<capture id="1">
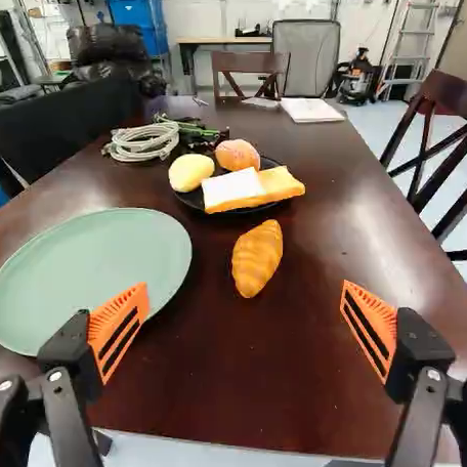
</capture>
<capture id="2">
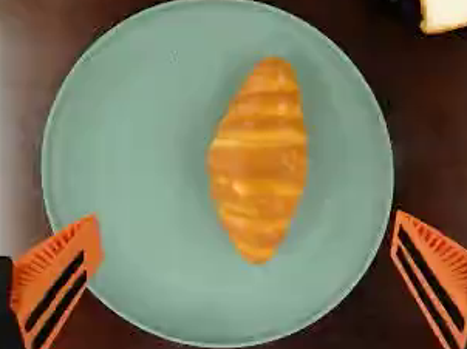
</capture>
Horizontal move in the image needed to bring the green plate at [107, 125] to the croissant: right.
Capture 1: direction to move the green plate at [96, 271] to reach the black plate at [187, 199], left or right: right
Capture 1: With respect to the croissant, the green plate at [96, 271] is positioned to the left in the frame.
